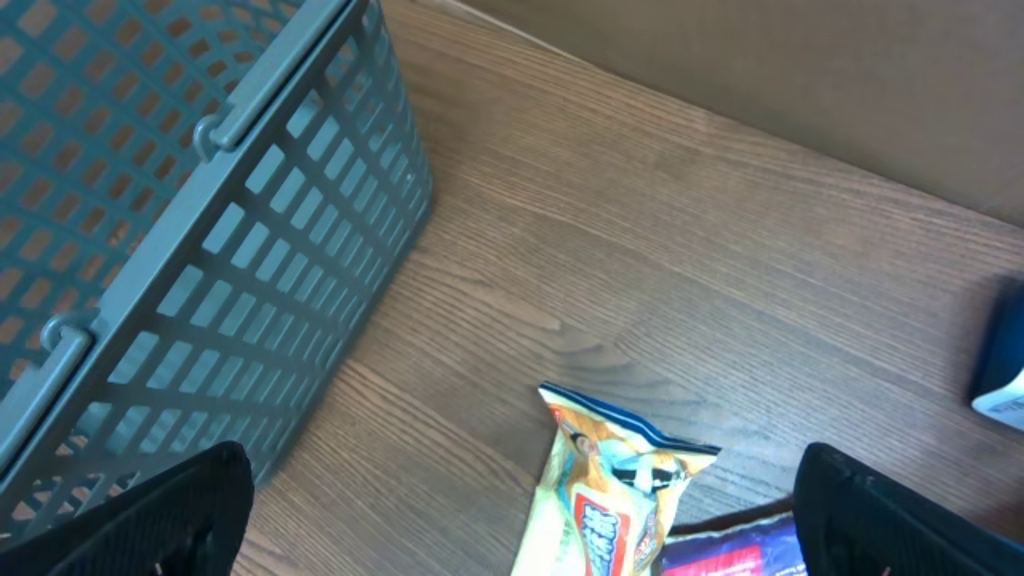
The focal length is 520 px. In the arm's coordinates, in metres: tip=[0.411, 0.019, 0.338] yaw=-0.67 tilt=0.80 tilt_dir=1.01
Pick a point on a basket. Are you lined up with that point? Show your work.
Basket: at (215, 173)
Spot straight below the gripper: (555, 473)
Offset right in the picture ≈ -0.134 m
Offset up in the picture ≈ 0.118 m
Picture right, in the arm's axes = (cos(yaw), sin(yaw)) = (cos(-0.67), sin(-0.67)) = (0.784, -0.621)
Picture up, in the arm's axes = (-sin(yaw), cos(yaw)) = (0.621, 0.784)
Move = offset right × picture right + offset up × picture up = -0.134 × (0.784, -0.621) + 0.118 × (0.621, 0.784) = (-0.032, 0.176) m
New position = tip + move = (0.411, 0.019) + (-0.032, 0.176) = (0.379, 0.195) m
Length of the move = √((-0.032)² + 0.176²) = 0.179 m
Lined up (within 0.02 m)? 0.179 ≥ 0.02, so no
